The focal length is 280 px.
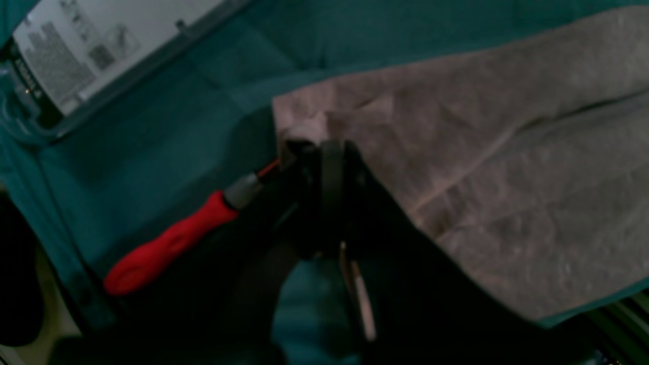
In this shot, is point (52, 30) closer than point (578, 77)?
Yes

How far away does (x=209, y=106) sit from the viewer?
0.134m

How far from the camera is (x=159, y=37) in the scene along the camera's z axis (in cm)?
10.8

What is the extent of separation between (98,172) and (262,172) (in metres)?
0.085

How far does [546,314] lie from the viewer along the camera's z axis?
0.533ft

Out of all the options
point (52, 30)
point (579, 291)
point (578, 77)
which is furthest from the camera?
point (579, 291)

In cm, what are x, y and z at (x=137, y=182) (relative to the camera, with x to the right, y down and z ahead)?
(-10.1, -0.1, 14.4)

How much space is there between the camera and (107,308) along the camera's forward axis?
0.148 m

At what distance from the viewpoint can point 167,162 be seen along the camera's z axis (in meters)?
0.141

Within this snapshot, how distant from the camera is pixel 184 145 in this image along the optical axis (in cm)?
13.9

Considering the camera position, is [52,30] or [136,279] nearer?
[52,30]

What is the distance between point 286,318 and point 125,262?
94 mm

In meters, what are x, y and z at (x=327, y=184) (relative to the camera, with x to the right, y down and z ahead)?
(-0.001, 0.000, 0.093)

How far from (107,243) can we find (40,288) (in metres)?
0.059

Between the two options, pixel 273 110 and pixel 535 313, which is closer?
pixel 273 110

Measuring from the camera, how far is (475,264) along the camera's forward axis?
154 millimetres

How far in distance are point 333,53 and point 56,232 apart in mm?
164

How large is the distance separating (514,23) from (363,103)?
0.077 m

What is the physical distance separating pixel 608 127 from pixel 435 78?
0.094 metres

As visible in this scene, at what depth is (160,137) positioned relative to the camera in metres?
0.138

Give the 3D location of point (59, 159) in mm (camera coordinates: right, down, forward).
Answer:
(-135, -13, 135)

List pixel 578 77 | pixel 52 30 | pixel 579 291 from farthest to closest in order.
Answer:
pixel 579 291, pixel 578 77, pixel 52 30

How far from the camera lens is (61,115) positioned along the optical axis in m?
0.115
